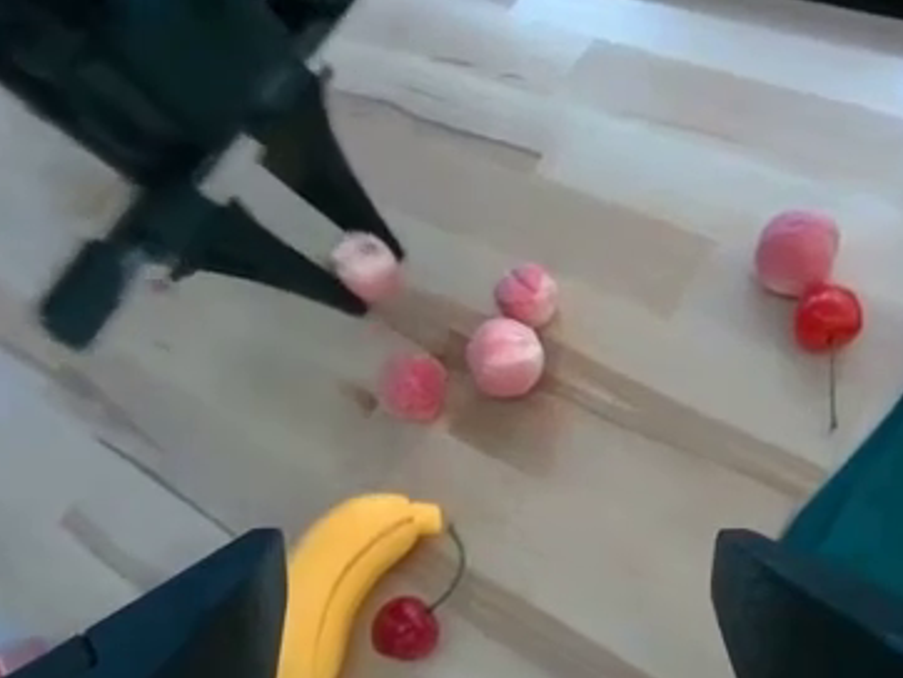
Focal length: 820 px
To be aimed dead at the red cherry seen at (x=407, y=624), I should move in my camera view down.
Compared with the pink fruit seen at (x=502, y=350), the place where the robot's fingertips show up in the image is lower.
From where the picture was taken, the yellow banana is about 0.316 m away.
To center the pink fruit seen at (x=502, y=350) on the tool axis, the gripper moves 0.011 m right and 0.031 m down.
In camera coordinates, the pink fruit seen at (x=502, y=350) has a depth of 0.331 m.
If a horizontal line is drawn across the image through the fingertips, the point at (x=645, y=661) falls below it.
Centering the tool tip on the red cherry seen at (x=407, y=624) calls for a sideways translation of 0.026 m left.
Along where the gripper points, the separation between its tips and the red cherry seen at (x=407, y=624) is 0.165 m.
